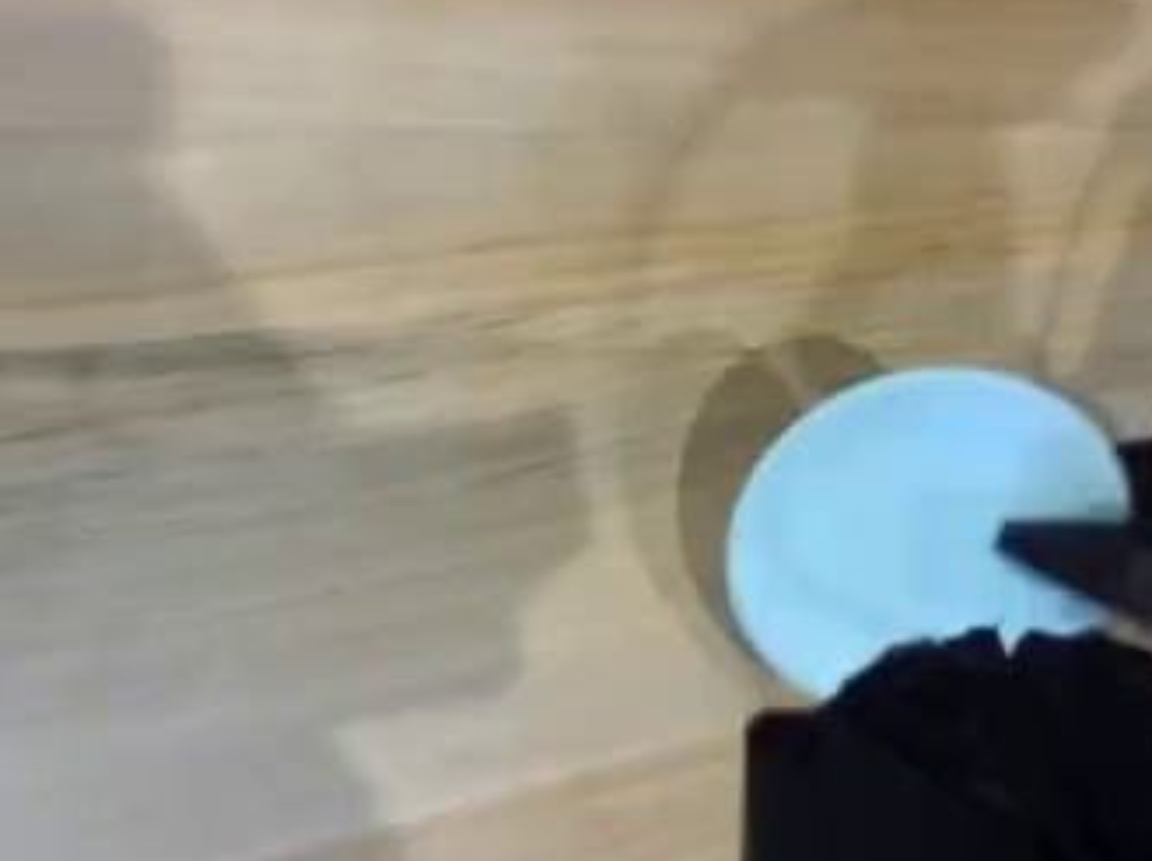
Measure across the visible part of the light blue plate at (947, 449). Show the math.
Real span ≈ 11.5 cm
Opposite edges: (725, 568), (1119, 468)
Span in the image = √((1119 − 725)² + (568 − 468)²) = 406 px
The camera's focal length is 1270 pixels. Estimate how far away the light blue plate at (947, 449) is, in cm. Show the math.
Depth = focal length × real span / span in the image = 1270 × 11.5 / 406 = 36.0 cm
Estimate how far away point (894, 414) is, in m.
0.36
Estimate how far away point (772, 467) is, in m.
0.36
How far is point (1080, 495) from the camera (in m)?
0.36
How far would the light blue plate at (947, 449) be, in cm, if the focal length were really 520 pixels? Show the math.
Depth = focal length × real span / span in the image = 520 × 11.5 / 406 = 14.7 cm
